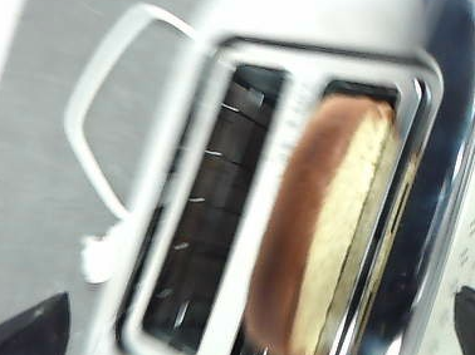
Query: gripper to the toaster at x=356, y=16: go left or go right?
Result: right
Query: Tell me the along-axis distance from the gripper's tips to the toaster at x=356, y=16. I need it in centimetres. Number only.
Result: 14.7
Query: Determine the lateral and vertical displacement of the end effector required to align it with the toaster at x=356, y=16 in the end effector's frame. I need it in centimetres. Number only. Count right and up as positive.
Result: 4.0, 5.6
